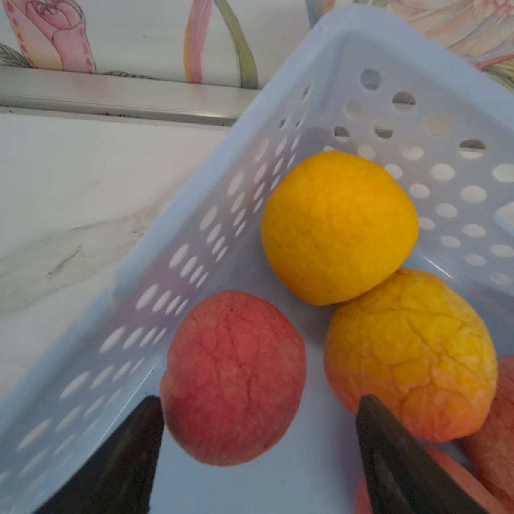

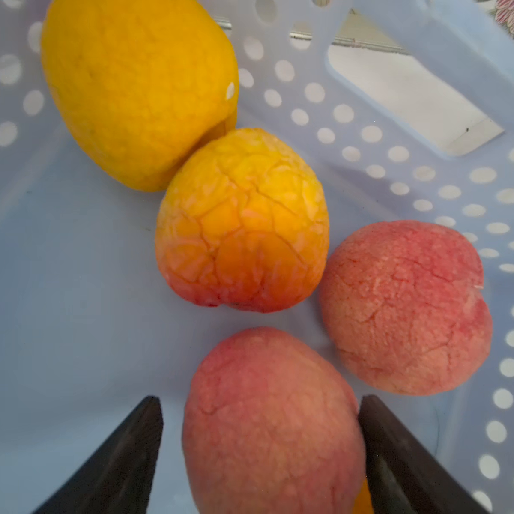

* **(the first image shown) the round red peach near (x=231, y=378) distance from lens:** 9.1 cm
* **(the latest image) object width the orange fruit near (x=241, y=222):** 5.4 cm
